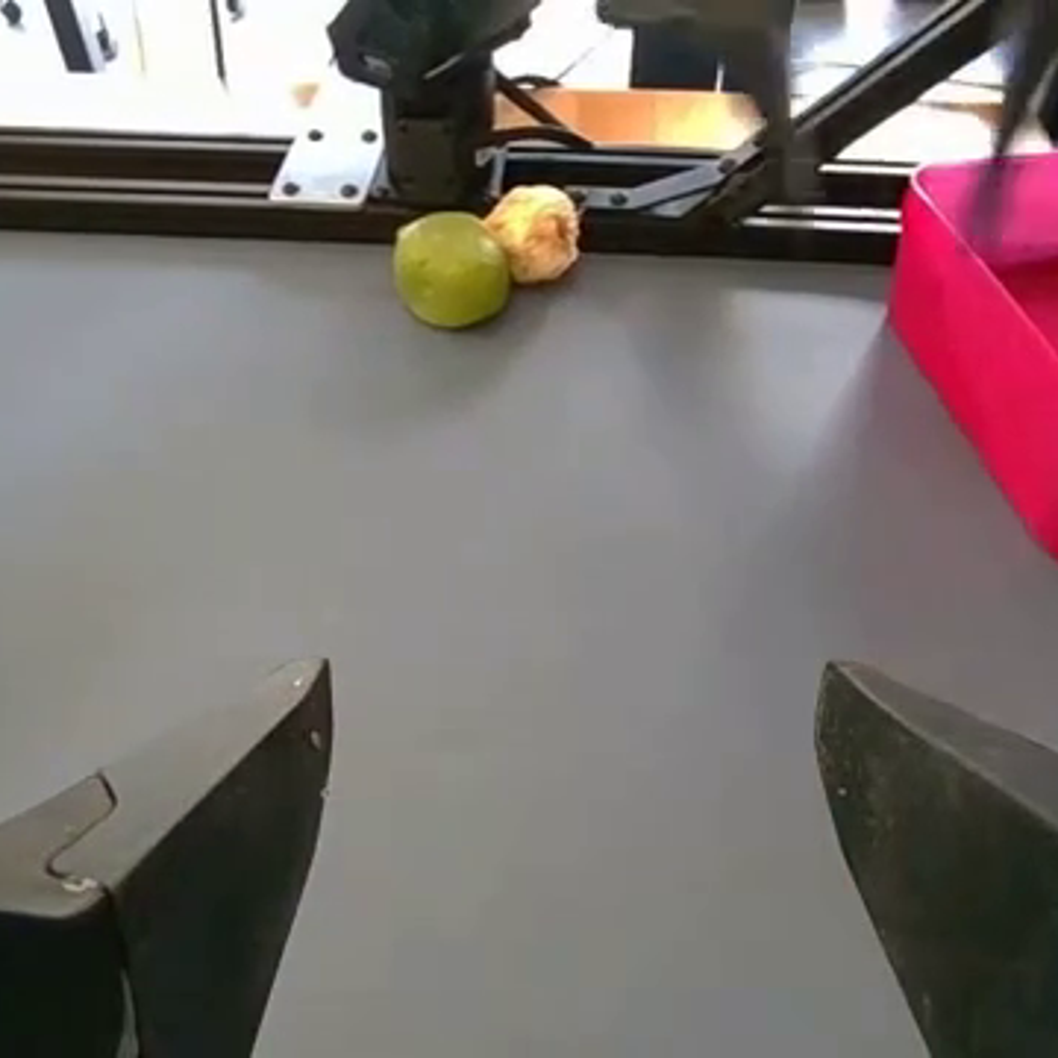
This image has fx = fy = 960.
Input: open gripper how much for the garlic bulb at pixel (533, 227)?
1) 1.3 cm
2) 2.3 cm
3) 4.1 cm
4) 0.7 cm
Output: 3
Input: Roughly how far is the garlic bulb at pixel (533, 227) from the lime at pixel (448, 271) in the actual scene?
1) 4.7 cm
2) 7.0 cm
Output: 1
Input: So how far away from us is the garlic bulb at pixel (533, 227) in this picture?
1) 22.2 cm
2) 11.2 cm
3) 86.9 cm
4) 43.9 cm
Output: 4
